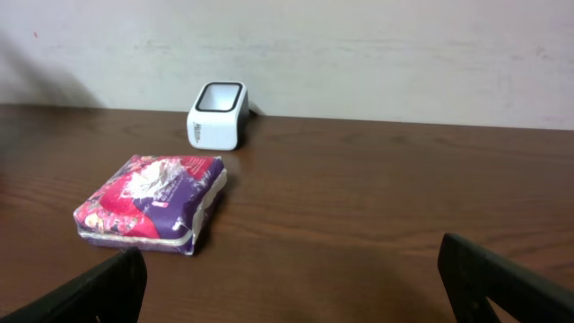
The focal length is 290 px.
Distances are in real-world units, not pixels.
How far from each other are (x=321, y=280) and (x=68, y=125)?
629 mm

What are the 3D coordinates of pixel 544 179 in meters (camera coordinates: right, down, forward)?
(0.362, 0.027, 0.400)

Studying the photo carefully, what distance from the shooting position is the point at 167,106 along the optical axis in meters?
0.662

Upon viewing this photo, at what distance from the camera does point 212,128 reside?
0.479 metres

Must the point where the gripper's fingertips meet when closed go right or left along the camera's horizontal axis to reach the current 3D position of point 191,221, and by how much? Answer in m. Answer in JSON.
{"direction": "left", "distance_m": 0.094}

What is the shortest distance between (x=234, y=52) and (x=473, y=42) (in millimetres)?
421

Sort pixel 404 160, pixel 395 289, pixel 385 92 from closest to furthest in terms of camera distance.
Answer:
pixel 395 289, pixel 404 160, pixel 385 92

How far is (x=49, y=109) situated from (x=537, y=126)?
1044mm

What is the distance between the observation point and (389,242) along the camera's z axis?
0.313m

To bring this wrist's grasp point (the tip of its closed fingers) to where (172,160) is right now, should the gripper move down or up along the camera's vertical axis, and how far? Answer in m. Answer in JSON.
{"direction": "up", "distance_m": 0.035}

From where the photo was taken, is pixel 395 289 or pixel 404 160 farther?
pixel 404 160

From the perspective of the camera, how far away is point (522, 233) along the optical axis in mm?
317

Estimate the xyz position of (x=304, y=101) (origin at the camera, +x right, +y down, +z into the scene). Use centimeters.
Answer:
(4.1, -11.9, 59.2)

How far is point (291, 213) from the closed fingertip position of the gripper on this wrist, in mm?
265

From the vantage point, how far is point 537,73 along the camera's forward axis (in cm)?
48.6

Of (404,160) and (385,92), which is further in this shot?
(385,92)

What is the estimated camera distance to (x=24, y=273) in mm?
293

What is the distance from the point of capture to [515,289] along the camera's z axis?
6.5cm

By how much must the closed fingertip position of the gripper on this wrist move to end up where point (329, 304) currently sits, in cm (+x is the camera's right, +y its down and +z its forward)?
(4.0, 9.2, 16.0)

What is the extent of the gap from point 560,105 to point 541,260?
0.373 metres

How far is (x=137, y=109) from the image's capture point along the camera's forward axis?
26.79 inches

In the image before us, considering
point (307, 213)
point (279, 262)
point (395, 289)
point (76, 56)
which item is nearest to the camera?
point (395, 289)

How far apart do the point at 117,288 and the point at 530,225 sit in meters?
0.411

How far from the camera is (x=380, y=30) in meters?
0.498

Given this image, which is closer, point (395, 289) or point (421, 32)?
point (395, 289)

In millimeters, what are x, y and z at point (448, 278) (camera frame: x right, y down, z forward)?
(52, 37, 91)

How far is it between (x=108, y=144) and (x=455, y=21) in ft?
2.080
